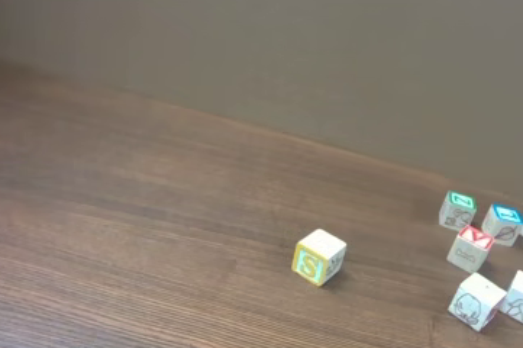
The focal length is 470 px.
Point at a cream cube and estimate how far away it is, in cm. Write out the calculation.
Position in the image: (475, 302)
Edge pixels: (463, 320), (489, 282)
Apparent size = sqrt((489 - 463)^2 + (320 - 282)^2) = 46 px
Actual size: about 3.7 cm
Distance from the camera = focal length * actual size / apparent size = 470 * 3.7 / 46 = 37.8 cm
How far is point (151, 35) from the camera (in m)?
0.583
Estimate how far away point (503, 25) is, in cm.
53.2
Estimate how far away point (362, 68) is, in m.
0.574
